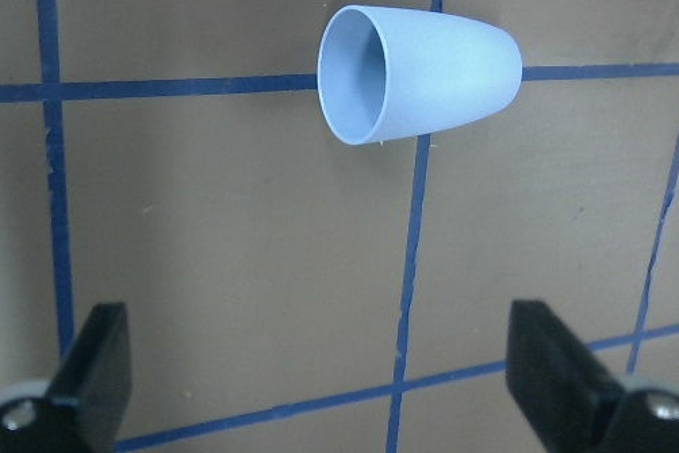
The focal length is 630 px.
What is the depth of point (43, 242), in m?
0.375
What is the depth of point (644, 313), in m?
0.556
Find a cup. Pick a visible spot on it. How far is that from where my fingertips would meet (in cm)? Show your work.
Where the fingertips would meet: at (317, 315), depth ≈ 15.9 cm
Cup: at (403, 72), depth ≈ 33.4 cm
Ahead = object depth − fingertip depth = 33.4 − 15.9 = 17.5 cm
Right of the fingertips ≈ 5.8 cm
Down from the fingertips ≈ -8.6 cm
Straight-line distance = √(ahead² + right² + down²) = √(17.5² + 5.8² + (-8.6)²) = 20.3 cm
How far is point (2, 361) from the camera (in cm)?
38.8
